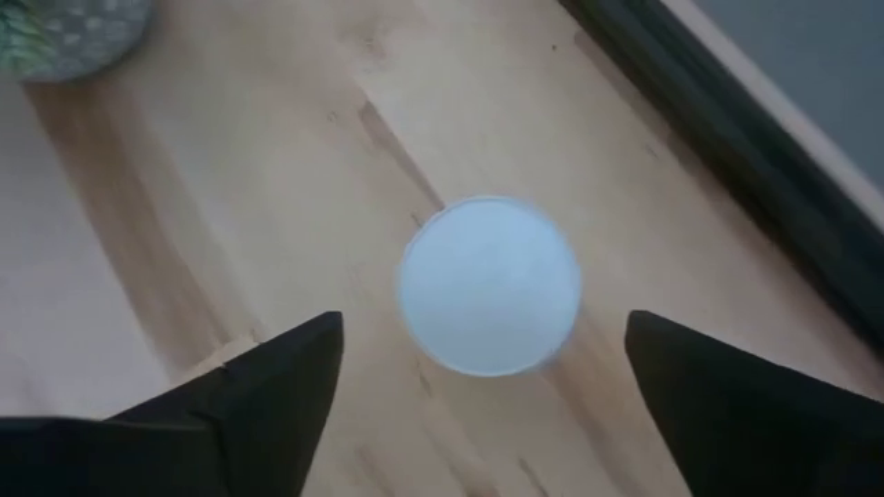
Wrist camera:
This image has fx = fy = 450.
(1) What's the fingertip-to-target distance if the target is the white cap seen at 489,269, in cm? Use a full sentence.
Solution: The gap from the gripper tips to the white cap seen at 489,269 is around 1.5 cm.
